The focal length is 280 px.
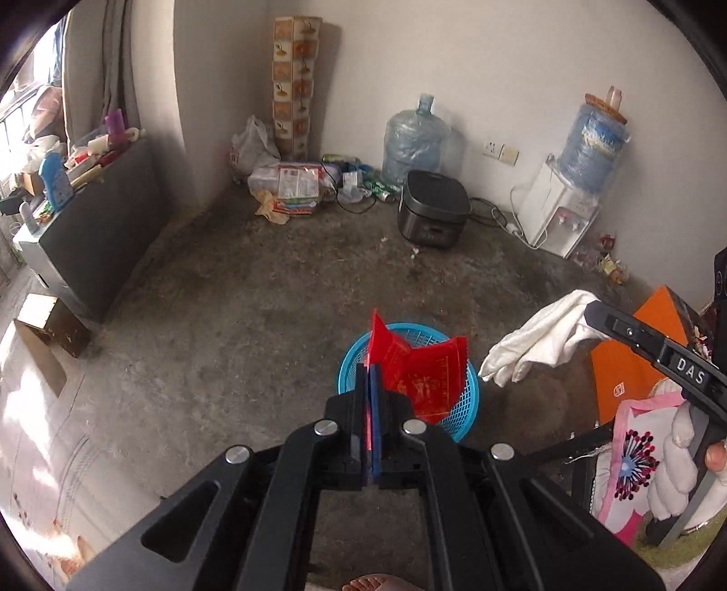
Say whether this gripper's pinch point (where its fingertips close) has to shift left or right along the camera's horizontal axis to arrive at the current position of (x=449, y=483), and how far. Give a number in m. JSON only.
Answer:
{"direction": "right", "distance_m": 0.021}

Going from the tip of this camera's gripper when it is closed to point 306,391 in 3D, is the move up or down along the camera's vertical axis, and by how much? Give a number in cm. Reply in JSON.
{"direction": "down", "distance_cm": 17.7}

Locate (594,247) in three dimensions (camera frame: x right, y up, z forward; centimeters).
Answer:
(127.9, 31.8, 113.8)

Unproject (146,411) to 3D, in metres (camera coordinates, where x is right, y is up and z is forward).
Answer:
(-0.578, -0.283, 0.537)

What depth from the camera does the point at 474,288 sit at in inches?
36.69

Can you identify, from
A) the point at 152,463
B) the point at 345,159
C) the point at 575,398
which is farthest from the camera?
the point at 345,159

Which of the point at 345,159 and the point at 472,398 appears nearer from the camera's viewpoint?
the point at 472,398

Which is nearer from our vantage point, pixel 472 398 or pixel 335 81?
pixel 472 398

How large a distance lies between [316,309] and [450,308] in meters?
0.422

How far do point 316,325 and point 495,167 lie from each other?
3.772 ft

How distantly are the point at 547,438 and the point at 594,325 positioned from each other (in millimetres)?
724

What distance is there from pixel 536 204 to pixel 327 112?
1119mm

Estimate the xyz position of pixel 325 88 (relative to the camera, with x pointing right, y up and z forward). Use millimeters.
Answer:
(-187, 1039, 1038)

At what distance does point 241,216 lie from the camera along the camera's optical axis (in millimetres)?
1004

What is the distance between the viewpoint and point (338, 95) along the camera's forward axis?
1.060 meters

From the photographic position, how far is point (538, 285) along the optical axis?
39.44 inches

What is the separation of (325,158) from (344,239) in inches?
24.35

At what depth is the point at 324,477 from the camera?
66 millimetres

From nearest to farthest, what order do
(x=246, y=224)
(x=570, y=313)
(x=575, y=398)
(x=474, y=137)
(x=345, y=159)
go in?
(x=570, y=313), (x=575, y=398), (x=246, y=224), (x=474, y=137), (x=345, y=159)

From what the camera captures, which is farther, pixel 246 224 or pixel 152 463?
pixel 246 224

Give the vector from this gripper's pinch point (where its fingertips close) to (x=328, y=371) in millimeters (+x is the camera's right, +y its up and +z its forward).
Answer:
(-89, -133, 565)

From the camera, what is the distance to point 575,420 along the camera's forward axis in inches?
26.15

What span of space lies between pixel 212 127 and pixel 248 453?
49.67 inches

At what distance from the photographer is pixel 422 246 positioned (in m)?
1.020

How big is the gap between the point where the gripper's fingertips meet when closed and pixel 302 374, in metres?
0.587

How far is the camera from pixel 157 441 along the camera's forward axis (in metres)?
0.501

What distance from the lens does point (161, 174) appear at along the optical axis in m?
0.874
